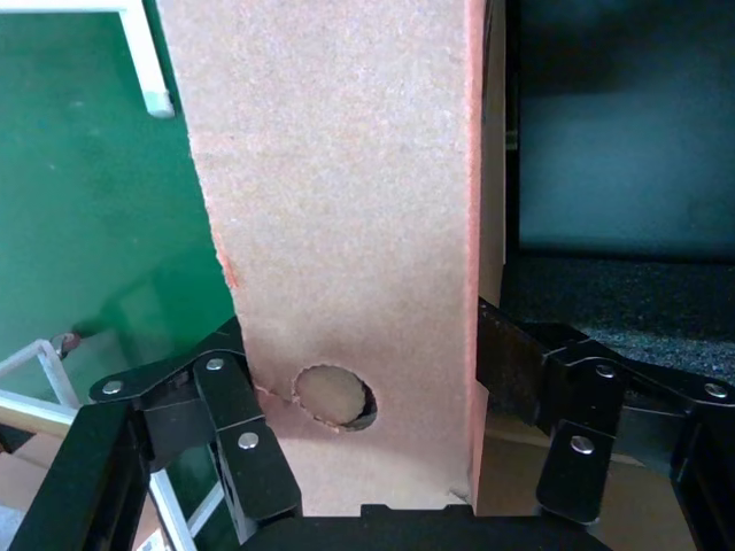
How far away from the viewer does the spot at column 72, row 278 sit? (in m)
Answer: 1.435
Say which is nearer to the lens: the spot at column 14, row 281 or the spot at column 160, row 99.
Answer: spot at column 160, row 99
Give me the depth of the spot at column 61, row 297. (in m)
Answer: 1.502
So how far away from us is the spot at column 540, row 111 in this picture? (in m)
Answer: 0.340
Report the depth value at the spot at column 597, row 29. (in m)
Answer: 0.312
